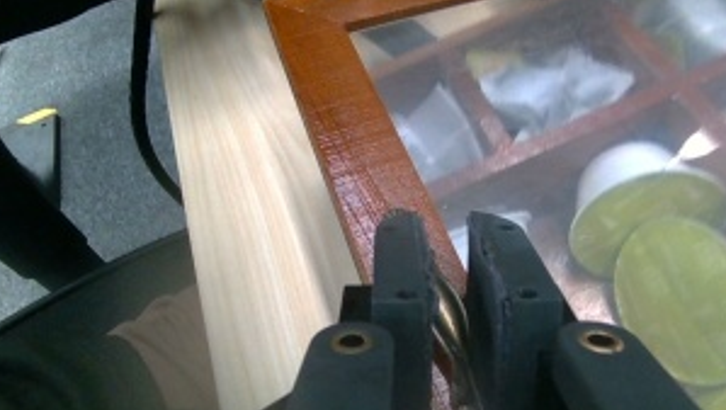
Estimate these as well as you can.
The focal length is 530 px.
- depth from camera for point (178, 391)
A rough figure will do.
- 0.31 m
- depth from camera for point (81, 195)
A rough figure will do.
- 1.31 m
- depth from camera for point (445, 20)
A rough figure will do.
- 0.22 m
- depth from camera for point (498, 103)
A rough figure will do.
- 0.19 m
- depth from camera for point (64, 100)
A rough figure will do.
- 1.51 m
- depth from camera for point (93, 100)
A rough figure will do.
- 1.48 m
